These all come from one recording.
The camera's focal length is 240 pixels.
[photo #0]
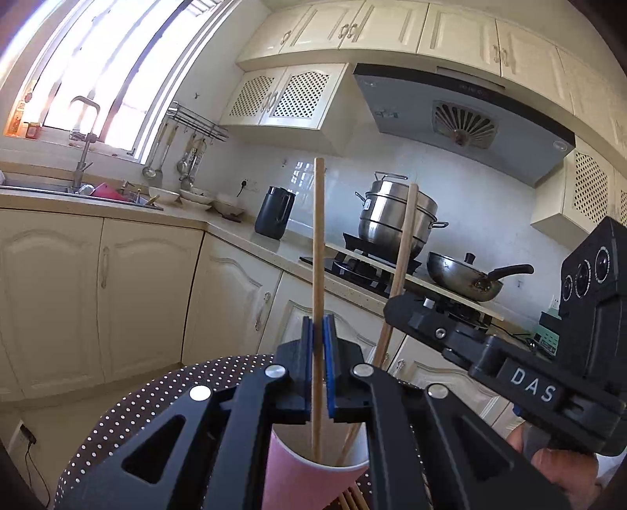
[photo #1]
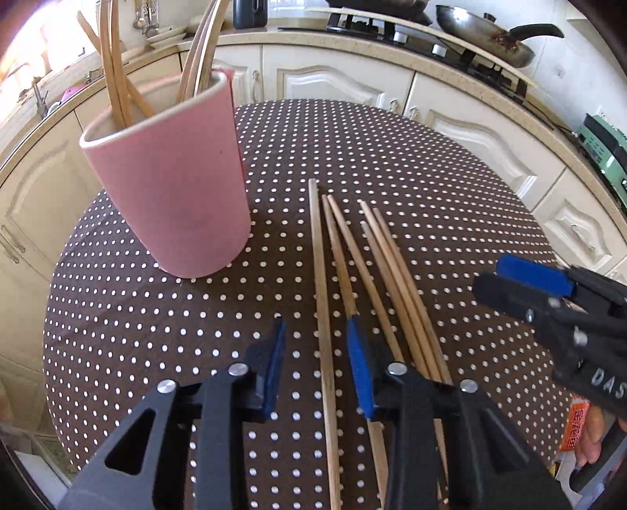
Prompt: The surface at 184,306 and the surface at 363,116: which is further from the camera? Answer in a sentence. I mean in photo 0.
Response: Between the surface at 363,116 and the surface at 184,306, the one that lies farther from the camera is the surface at 363,116.

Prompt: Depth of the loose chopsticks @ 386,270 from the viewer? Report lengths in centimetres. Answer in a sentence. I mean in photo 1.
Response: The z-distance from the camera to the loose chopsticks @ 386,270 is 15.9 cm.

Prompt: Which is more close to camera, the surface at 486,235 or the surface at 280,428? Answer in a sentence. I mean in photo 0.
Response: Between the surface at 486,235 and the surface at 280,428, the one more in the foreground is the surface at 280,428.

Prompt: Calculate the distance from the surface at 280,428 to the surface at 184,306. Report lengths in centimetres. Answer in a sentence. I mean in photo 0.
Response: Measured point to point, the surface at 280,428 and the surface at 184,306 are 93.0 cm apart.

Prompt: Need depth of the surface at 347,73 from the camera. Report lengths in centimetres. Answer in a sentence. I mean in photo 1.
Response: The distance from the camera to the surface at 347,73 is 43.0 cm.

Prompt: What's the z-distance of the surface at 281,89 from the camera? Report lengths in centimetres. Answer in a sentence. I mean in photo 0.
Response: As far as I can tell, the surface at 281,89 is 105.0 cm from the camera.

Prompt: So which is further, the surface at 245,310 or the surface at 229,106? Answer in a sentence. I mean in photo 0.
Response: Looking at the surface at 245,310 and the surface at 229,106, the one further back is the surface at 229,106.

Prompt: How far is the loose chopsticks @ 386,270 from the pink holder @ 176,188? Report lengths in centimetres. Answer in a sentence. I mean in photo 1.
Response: In the real scene, the loose chopsticks @ 386,270 and the pink holder @ 176,188 are separated by 13.5 cm, point to point.

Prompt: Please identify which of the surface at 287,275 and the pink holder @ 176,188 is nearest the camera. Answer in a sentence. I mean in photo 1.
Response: Depth-wise, of the surface at 287,275 and the pink holder @ 176,188, the nearer is the pink holder @ 176,188.

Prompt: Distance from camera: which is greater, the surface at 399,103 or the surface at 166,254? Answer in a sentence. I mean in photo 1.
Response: As for the surface at 399,103 and the surface at 166,254, the farther away is the surface at 399,103.

